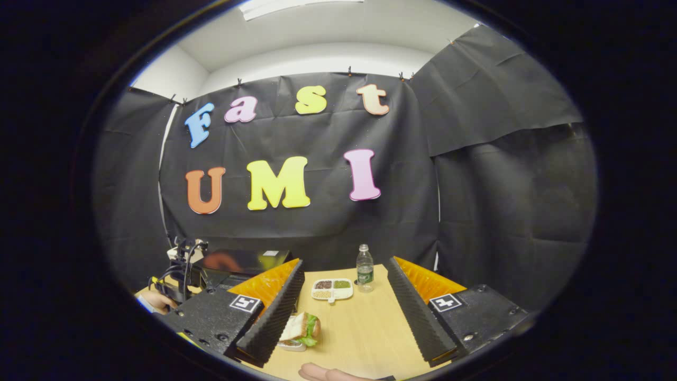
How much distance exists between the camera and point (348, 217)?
2.828 feet

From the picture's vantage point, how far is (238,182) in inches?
32.28

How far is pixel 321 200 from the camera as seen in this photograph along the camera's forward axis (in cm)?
86.0

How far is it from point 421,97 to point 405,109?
15.3 cm

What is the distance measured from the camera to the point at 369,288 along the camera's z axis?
51.6 centimetres

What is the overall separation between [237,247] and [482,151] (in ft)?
4.295

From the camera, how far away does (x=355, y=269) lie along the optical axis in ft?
2.334

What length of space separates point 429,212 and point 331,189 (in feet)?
1.879

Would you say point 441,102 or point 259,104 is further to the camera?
point 259,104

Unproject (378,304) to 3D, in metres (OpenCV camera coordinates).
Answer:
(0.125, 0.407, 0.436)

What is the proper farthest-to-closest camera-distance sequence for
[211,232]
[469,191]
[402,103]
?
[402,103], [211,232], [469,191]

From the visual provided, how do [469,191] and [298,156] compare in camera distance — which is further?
[298,156]

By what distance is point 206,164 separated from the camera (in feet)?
2.530

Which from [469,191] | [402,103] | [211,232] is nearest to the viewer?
[469,191]

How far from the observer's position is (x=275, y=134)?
85.7 cm

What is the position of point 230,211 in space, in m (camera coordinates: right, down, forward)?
(-0.611, 0.111, 0.794)

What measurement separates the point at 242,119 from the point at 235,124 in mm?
60

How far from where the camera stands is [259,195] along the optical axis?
0.835 m

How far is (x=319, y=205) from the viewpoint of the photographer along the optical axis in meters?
0.857

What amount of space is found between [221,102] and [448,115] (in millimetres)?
1393

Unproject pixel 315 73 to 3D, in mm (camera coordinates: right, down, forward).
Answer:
(-174, -942, 882)

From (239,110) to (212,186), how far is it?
0.575 metres
